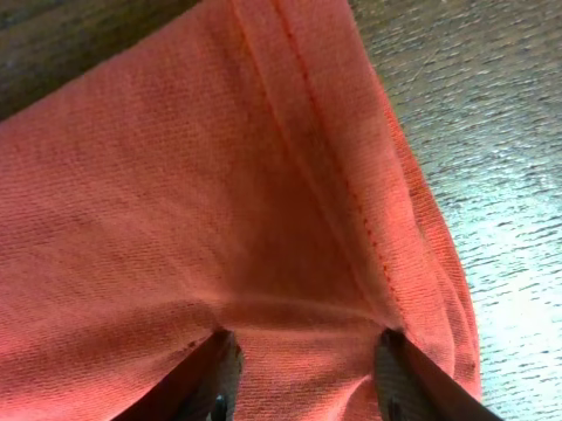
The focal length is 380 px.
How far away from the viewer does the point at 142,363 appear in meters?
0.097

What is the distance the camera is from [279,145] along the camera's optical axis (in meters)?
0.074

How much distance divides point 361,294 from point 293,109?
1.68 inches

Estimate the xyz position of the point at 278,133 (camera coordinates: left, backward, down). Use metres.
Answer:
(0.000, -0.073, -0.015)

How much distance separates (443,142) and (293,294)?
0.046m

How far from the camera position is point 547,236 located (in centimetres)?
8.4

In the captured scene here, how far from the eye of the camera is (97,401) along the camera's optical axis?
10.2cm

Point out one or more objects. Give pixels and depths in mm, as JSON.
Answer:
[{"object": "hemmed fabric", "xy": [169, 200], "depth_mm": 78}]

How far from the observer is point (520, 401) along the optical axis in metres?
0.108

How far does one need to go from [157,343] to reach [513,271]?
0.088 m

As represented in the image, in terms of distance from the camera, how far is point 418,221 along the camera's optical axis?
0.080m

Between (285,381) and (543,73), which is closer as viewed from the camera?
(543,73)

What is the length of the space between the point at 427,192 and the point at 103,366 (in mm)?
88

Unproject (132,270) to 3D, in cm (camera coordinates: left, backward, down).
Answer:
(3.2, -8.6, 1.3)

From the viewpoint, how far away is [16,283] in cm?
8.7

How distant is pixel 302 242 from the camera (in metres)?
0.081
